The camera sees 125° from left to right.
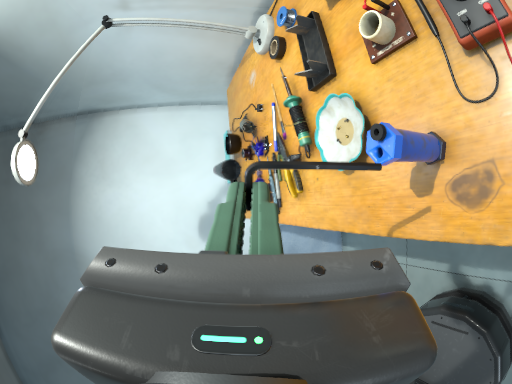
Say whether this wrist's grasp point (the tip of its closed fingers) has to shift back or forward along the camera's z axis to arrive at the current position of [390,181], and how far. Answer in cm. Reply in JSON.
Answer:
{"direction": "forward", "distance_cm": 10.5}

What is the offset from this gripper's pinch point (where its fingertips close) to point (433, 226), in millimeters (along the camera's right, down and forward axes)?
(203, 37, 45)

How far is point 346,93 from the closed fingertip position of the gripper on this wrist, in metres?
0.240

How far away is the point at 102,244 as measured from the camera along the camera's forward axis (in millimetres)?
1025

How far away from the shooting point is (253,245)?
10.1cm

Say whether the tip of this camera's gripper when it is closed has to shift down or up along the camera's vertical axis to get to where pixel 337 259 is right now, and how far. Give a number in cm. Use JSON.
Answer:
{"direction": "down", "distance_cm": 2.1}

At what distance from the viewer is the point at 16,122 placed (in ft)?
2.647

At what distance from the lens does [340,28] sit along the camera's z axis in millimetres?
303

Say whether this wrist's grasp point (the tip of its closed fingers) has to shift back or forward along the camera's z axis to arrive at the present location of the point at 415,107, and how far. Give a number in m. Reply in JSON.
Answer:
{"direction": "forward", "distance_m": 0.052}

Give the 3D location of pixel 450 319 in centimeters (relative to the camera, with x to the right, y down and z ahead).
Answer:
(65.8, 43.1, 51.7)

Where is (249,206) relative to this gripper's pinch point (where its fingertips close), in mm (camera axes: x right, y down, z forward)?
(0, 8, -1)

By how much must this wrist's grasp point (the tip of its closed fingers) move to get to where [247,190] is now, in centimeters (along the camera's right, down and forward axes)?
(-0.1, -0.3, -0.7)

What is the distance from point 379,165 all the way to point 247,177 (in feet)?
0.300

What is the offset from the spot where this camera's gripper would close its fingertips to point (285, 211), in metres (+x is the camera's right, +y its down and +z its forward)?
(0.077, 0.046, 0.410)

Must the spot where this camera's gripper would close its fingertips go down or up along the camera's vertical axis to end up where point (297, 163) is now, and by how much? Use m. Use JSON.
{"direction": "up", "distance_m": 0.020}

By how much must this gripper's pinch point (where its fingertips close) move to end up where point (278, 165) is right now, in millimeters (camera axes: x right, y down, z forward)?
(19, -19, -16)

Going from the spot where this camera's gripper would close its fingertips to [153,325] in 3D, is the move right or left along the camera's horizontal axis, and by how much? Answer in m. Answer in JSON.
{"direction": "left", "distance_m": 0.022}

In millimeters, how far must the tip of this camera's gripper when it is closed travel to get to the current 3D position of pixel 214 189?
1100
